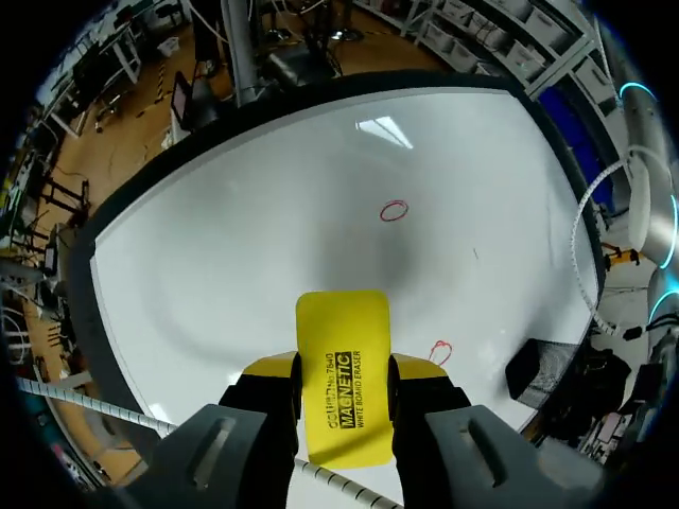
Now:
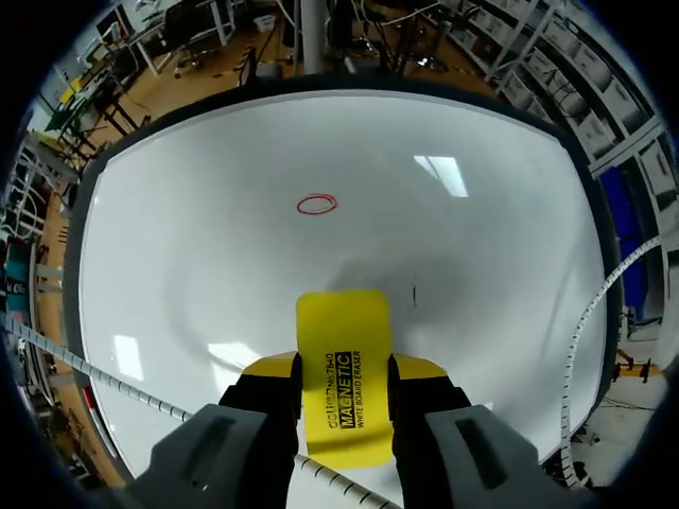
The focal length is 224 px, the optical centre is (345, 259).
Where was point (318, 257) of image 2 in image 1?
[414, 251]
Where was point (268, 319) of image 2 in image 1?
[399, 314]
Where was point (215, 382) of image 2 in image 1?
hidden
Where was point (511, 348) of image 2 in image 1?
[533, 266]
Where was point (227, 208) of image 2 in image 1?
[316, 238]
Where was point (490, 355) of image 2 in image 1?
[524, 276]
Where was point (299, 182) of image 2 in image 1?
[371, 196]
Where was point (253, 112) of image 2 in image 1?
[279, 136]
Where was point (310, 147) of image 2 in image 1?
[361, 162]
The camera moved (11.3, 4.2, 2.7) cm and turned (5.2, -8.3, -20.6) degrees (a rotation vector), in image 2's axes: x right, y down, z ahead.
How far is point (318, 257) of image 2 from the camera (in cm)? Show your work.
Same point in image 1: (414, 251)
Lens distortion: small
Corrected for the turn = (414, 251) rotated by (-5.2, 8.3, 20.6) degrees = (446, 304)
Shift in x = 446 - 318 = 128 px
Pixels from centre = 446 - 345 = 101 px
Depth = (focal length * move right - pixels from centre * move ahead) / shift = (224 * 11.3 - 101 * 2.7) / 128 = (2531.2 - 272.7) / 128 = 2258.5 / 128 = 17.6 cm
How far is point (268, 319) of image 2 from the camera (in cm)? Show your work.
Same point in image 1: (399, 314)
Lens distortion: small
Corrected for the turn = (399, 314) rotated by (-5.2, 8.3, 20.6) degrees = (408, 361)
Shift in x = 408 - 268 = 140 px
Pixels from centre = 408 - 345 = 63 px
Depth = (focal length * move right - pixels from centre * move ahead) / shift = (224 * 11.3 - 63 * 2.7) / 140 = (2531.2 - 170.1) / 140 = 2361.1 / 140 = 16.9 cm
